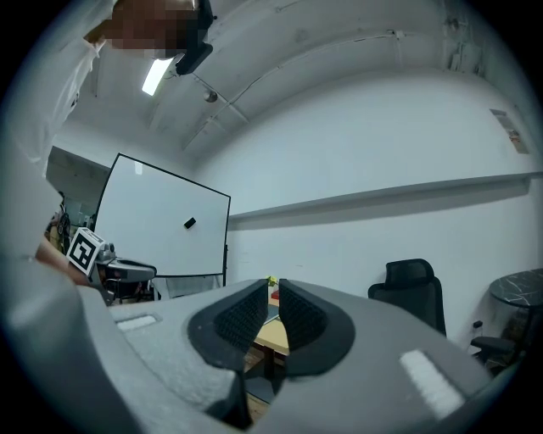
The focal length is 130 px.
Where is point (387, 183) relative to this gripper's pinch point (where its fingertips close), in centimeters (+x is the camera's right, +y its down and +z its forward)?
(77.0, -27.3, 54.3)

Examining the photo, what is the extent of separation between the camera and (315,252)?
986mm

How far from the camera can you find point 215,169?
6.725 ft

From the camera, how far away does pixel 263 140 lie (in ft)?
4.854

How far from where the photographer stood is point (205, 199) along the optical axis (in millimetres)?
1261

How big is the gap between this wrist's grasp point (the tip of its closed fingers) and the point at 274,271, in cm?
114.8

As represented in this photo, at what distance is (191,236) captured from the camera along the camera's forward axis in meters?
1.089

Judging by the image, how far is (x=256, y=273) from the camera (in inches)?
49.93

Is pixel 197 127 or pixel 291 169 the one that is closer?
pixel 291 169

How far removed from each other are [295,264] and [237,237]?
0.814 m

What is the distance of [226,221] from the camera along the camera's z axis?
1.436m

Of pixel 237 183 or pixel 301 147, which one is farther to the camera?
pixel 237 183

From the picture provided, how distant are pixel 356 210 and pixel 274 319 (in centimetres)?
92.1

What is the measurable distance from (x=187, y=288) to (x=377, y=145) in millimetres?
2240

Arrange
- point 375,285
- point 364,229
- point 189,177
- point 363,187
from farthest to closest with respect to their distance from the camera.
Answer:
point 189,177 > point 364,229 > point 363,187 > point 375,285

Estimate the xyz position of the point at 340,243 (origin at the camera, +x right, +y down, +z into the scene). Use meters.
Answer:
(0.534, 0.199, 0.888)

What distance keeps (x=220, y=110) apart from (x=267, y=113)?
74.3cm

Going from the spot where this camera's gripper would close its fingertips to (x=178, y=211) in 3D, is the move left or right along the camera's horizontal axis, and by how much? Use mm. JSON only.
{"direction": "left", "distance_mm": 818}

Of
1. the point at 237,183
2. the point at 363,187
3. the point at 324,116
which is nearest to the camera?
the point at 363,187

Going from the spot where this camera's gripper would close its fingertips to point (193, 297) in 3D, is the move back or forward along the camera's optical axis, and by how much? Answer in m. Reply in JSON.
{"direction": "back", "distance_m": 0.037}

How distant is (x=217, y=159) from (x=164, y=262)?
1896 mm

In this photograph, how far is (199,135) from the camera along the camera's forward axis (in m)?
2.151

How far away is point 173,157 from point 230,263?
269.5cm

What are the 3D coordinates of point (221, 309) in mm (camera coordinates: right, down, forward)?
(-27, 52, 60)

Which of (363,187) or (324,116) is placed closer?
(363,187)

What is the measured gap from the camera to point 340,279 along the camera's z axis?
82.7 centimetres

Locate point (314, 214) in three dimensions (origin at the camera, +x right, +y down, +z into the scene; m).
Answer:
(0.379, -0.021, 1.061)
